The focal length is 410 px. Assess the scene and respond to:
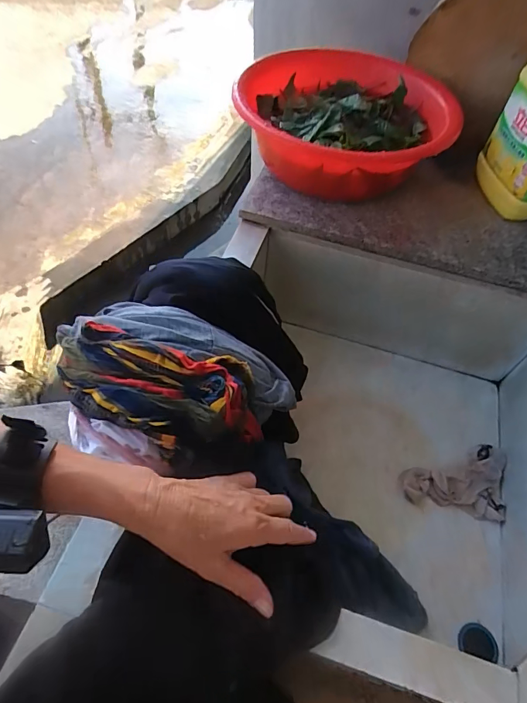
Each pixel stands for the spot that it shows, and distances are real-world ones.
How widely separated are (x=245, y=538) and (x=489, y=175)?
612mm

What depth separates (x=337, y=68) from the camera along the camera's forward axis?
69.0 centimetres

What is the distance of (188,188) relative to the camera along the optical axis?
2.053 m

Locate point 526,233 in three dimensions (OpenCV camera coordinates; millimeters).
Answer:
(387, -174, 609)

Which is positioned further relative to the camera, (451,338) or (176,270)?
(451,338)

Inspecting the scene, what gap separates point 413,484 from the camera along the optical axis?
1.996ft

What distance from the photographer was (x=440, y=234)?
588 millimetres

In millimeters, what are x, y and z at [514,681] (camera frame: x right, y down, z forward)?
(200, 262, 328)

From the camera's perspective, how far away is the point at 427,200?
627 mm

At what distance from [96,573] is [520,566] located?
49.2 centimetres

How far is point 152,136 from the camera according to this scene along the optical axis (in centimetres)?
257.6

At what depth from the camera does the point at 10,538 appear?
256mm

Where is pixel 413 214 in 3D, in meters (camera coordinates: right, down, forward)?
(0.217, -0.198, 0.598)

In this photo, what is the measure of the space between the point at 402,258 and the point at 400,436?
0.278 meters

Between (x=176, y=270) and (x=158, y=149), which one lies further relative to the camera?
(x=158, y=149)

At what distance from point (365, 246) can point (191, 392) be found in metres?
0.343

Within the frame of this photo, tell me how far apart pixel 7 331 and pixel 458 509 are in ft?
5.020

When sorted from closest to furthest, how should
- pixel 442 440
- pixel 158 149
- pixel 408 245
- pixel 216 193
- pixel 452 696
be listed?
pixel 452 696 → pixel 408 245 → pixel 442 440 → pixel 216 193 → pixel 158 149

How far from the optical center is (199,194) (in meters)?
2.016

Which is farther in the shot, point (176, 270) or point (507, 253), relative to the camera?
point (507, 253)

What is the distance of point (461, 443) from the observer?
2.113ft

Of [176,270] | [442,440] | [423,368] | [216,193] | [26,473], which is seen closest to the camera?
[26,473]

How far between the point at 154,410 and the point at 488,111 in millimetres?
675
